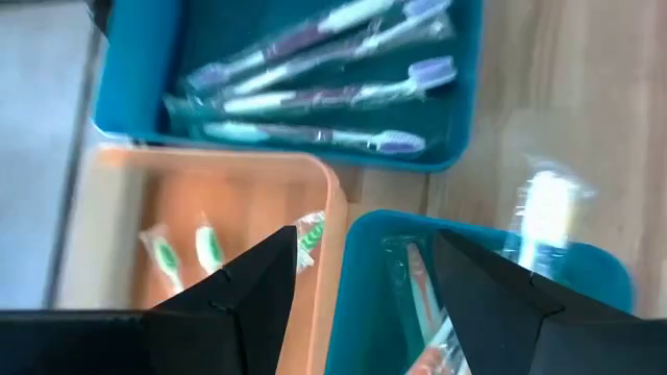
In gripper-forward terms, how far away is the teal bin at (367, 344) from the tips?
6.8cm
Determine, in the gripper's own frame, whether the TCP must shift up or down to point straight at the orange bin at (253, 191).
down
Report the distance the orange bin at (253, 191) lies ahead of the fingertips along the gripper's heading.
14.9cm
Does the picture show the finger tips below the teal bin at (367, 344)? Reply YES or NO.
NO
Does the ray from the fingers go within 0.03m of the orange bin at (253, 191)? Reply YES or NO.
NO
